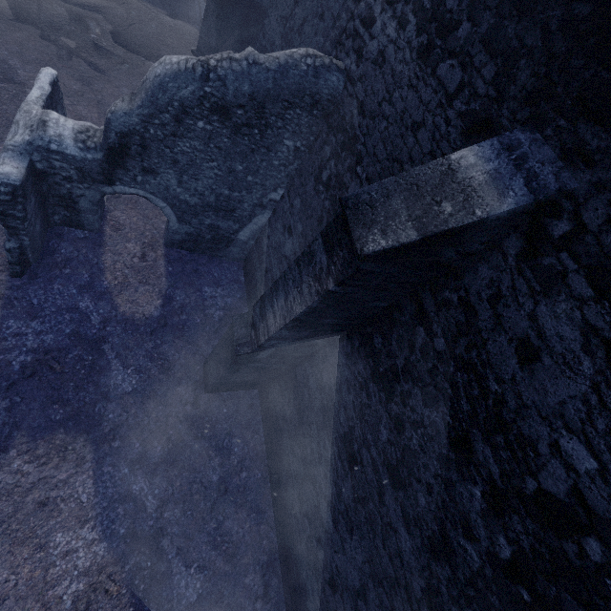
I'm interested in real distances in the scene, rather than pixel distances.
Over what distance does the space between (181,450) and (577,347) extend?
18.5 ft

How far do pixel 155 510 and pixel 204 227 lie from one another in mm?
5259

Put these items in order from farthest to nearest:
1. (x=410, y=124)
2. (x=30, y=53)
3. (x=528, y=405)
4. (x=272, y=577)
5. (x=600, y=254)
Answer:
(x=30, y=53) → (x=272, y=577) → (x=410, y=124) → (x=528, y=405) → (x=600, y=254)

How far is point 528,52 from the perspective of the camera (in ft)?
8.04

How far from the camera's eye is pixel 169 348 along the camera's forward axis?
6.04 m

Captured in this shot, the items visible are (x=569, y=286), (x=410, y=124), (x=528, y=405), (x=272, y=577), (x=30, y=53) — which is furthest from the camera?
(x=30, y=53)

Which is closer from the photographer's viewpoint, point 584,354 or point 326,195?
point 584,354

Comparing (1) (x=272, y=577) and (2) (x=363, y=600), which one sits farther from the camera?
(1) (x=272, y=577)

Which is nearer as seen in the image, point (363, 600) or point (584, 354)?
point (584, 354)

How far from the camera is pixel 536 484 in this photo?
2.23 metres

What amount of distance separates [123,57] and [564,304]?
41.8 ft

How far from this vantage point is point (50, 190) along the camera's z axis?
5.30 m

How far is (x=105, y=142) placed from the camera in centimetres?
485

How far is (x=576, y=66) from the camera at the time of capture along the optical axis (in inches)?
85.8

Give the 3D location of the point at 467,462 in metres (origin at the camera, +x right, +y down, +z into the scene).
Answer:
(1.41, 1.37, 2.66)

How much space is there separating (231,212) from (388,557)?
20.1 ft

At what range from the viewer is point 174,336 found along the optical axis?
20.3 ft

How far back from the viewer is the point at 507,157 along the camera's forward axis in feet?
7.75

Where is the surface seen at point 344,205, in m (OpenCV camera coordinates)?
(0.34, -0.87, 2.67)

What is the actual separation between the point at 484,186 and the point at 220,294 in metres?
5.94

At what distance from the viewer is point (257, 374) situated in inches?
214

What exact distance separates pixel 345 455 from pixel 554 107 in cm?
410

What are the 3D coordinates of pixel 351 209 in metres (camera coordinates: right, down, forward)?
(0.40, -0.83, 2.63)
